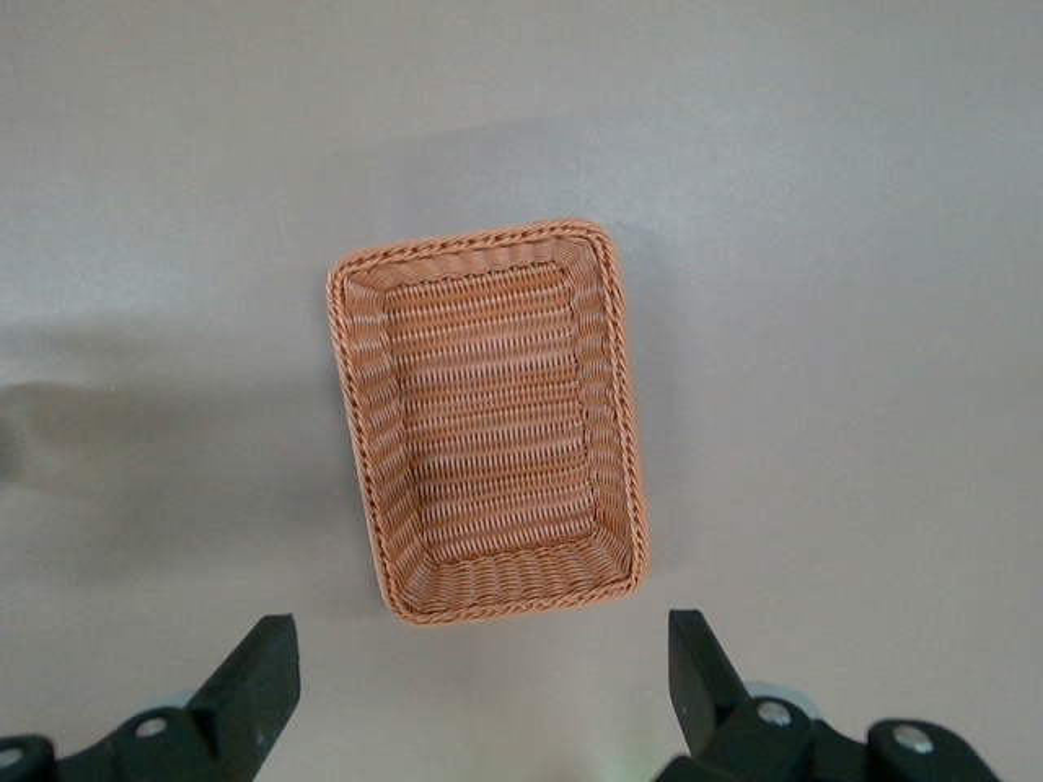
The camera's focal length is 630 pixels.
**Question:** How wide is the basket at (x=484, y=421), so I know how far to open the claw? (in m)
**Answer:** Something like 0.241 metres.

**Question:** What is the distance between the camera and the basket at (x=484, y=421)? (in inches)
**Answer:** Depth: 23.6 inches.

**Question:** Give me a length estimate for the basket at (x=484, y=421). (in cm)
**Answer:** It's 34.0 centimetres long.

